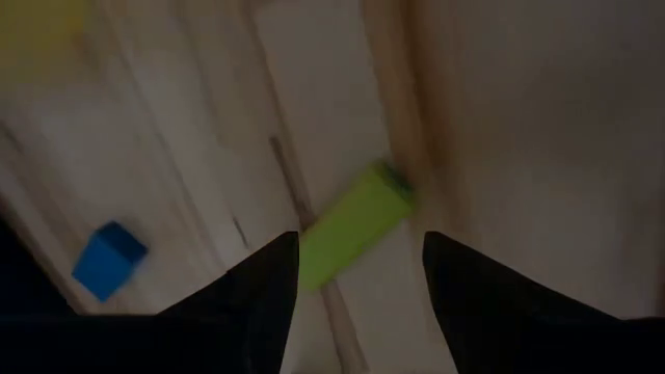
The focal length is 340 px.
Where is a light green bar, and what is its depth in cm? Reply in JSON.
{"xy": [353, 222], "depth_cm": 14.0}
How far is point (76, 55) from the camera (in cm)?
15.9
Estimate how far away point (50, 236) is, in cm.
23.6
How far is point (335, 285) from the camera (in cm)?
17.3
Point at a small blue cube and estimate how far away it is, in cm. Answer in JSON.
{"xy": [107, 261], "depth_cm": 20.4}
